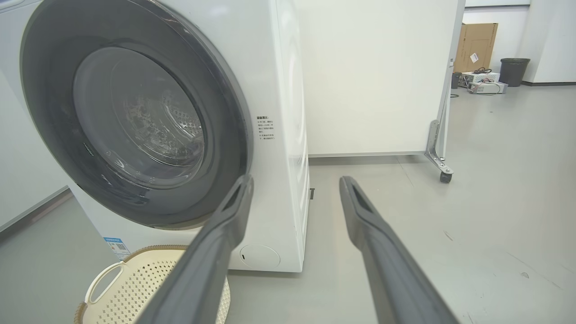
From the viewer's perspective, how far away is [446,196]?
898 millimetres

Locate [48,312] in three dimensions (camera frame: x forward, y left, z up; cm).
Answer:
(56.8, 66.3, -42.5)

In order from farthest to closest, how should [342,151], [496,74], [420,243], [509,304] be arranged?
[496,74]
[342,151]
[420,243]
[509,304]

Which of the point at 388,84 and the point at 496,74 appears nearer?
the point at 388,84

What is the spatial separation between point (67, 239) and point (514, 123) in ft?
8.74

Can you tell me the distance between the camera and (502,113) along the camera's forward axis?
5.578ft

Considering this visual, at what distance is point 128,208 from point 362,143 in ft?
3.30

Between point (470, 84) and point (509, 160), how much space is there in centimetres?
181.3

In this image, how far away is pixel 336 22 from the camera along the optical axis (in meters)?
0.89

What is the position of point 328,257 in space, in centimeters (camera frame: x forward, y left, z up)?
(69.9, -13.5, -30.7)

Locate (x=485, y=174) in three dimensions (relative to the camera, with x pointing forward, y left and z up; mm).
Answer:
(997, -929, -66)

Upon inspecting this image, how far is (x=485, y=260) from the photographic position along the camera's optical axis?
2.047 ft

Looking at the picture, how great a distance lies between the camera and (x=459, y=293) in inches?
21.71

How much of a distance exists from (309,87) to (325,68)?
104 millimetres

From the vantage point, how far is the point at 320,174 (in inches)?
45.76

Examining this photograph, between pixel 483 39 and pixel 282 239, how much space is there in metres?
3.32

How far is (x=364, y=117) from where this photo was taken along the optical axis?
1.06 meters

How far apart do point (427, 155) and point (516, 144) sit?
0.64 m

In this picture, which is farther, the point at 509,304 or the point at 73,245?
the point at 73,245

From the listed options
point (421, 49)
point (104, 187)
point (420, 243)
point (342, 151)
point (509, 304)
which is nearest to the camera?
point (104, 187)

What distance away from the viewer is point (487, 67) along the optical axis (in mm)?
2533

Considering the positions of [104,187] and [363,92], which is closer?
[104,187]

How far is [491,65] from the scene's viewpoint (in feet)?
8.31
